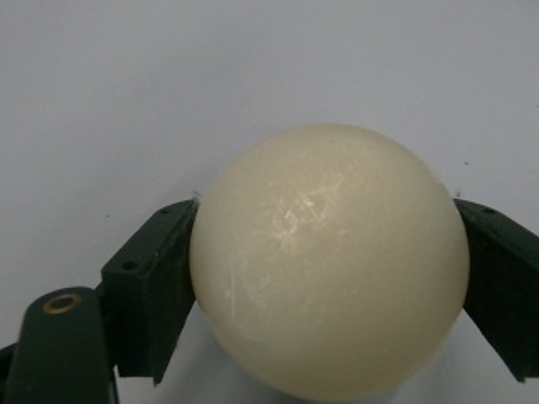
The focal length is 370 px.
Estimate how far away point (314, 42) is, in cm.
16.0
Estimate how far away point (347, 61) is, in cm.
15.7
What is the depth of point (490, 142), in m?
0.144
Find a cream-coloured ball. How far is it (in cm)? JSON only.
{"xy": [330, 253], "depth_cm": 7.2}
